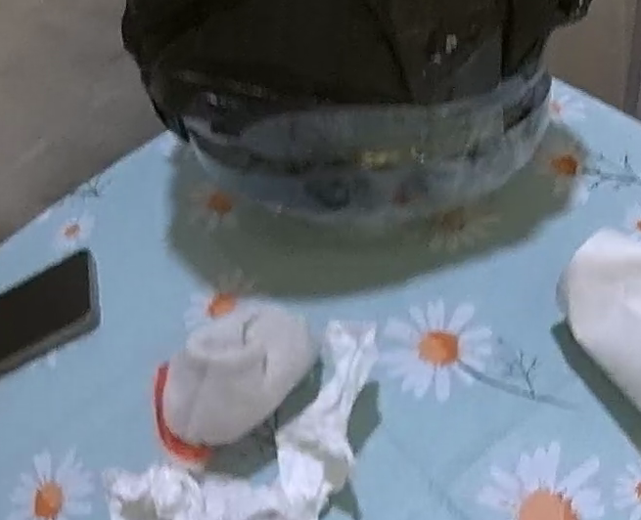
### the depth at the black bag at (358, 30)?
24.5 centimeters

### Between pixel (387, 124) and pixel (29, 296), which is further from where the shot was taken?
pixel (29, 296)

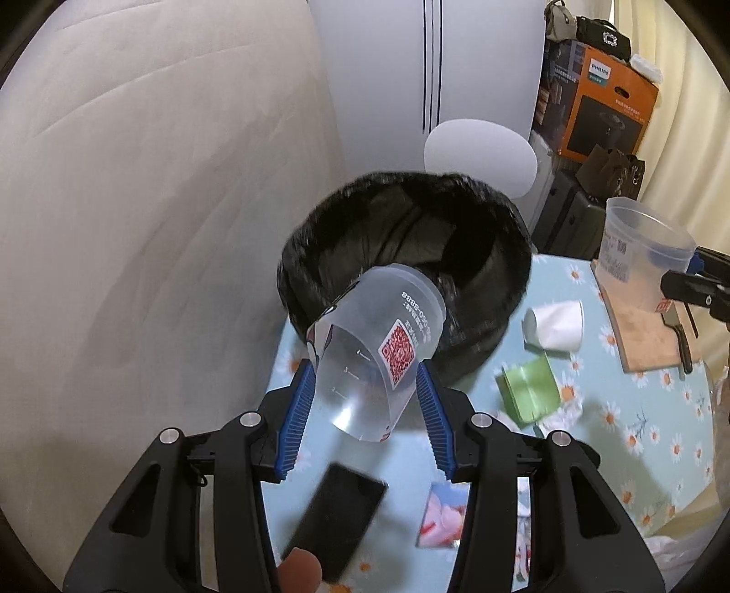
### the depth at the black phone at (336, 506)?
26.5 centimeters

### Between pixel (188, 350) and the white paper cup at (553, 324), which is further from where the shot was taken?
the white paper cup at (553, 324)

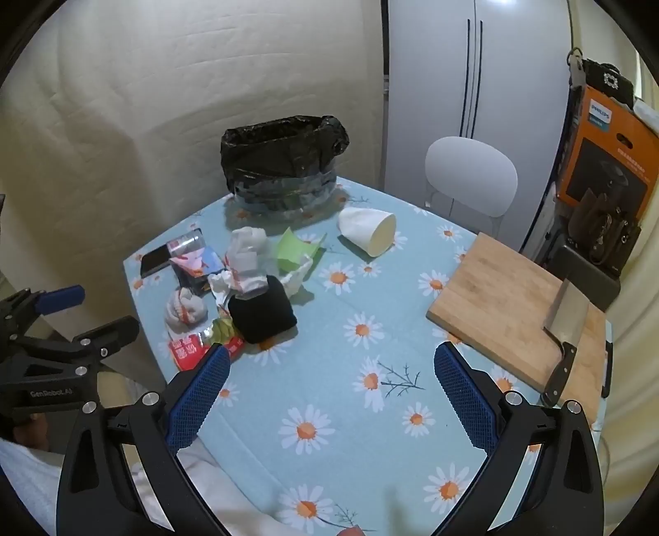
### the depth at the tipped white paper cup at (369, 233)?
40.9 centimeters

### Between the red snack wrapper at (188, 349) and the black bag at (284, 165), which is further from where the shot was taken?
the black bag

